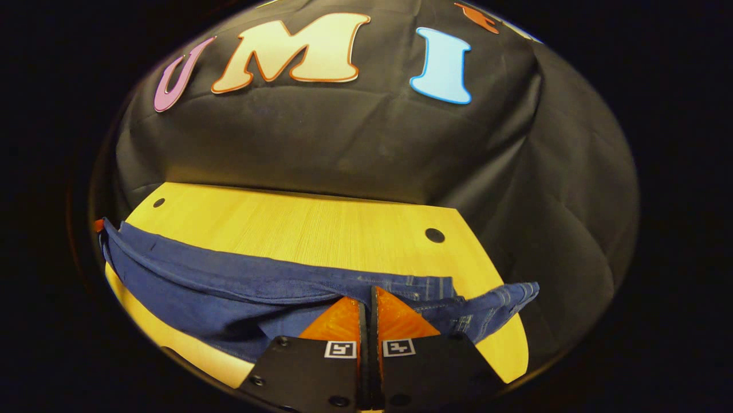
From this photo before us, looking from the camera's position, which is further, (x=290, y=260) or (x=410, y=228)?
(x=410, y=228)

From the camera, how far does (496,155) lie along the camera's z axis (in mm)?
442

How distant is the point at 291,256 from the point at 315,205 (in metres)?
0.181

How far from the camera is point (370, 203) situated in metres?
0.498

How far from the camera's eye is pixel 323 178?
430 millimetres

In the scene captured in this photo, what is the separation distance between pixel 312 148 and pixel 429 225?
362 millimetres

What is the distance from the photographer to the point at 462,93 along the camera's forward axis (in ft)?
1.015

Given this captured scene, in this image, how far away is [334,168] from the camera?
417mm

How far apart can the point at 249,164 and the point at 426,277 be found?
488 millimetres

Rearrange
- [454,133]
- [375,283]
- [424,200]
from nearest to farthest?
[375,283] < [454,133] < [424,200]

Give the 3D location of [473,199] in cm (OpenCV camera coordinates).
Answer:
(36.3, -4.6, 54.4)

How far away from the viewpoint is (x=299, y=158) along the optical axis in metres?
0.386

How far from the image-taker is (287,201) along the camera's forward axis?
439 millimetres

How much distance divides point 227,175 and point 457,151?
0.626m

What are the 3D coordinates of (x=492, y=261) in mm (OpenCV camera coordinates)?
(520, 233, 599)

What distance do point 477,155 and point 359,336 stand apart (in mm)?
548

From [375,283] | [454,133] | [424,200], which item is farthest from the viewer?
[424,200]

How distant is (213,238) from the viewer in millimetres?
282

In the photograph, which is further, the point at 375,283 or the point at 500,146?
the point at 500,146

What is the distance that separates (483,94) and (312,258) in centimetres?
59.5

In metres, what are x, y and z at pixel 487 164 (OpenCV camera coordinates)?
(0.376, -0.164, 0.466)

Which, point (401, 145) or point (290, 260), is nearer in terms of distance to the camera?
point (290, 260)

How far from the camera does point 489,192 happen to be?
53.3 cm
